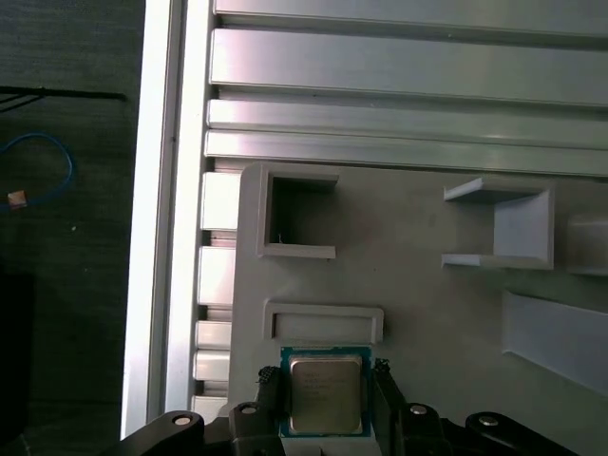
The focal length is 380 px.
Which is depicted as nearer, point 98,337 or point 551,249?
point 551,249

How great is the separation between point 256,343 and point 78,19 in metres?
1.28

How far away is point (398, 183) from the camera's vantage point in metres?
0.20

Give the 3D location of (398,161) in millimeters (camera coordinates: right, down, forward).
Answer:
(53, -40, 206)

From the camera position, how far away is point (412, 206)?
199 millimetres

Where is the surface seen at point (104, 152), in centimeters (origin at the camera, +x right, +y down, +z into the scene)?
(-56.6, -23.2, 107.1)

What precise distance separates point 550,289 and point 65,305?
117.9cm

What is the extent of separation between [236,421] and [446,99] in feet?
0.63

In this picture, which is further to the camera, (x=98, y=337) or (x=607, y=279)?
(x=98, y=337)

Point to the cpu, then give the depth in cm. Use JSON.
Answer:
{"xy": [324, 396], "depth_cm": 15.2}

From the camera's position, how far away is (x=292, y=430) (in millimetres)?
153

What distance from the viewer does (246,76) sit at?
0.21 meters

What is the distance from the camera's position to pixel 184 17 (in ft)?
0.68

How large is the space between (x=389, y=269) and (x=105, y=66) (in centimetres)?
118.3

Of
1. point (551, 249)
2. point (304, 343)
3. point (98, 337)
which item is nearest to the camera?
point (551, 249)

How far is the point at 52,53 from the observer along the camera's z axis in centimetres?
108.0

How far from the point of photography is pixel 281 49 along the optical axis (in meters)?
0.21

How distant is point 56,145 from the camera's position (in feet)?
3.52
